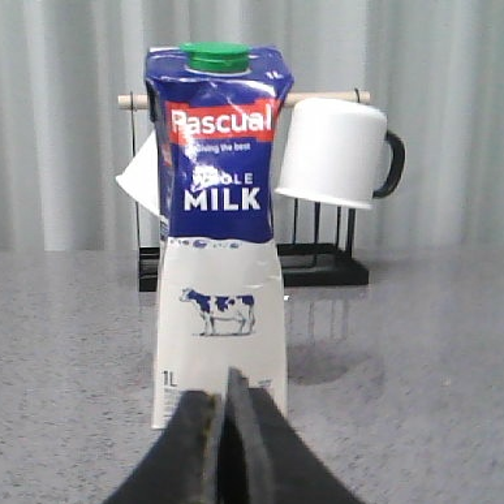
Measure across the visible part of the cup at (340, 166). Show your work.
Real size ≈ 8.6 cm
Edges: (334, 203), (353, 104)
Apparent size = sqrt((353 - 334)^2 + (203 - 104)^2) = 101 px
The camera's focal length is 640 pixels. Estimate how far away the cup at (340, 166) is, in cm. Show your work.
Depth = focal length * real size / apparent size = 640 * 8.6 / 101 = 54.5 cm
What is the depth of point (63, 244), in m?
0.769
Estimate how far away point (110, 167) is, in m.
0.759
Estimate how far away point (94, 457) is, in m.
0.326
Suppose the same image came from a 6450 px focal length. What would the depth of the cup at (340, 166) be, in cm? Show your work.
Depth = focal length * real size / apparent size = 6450 * 8.6 / 101 = 549.2 cm
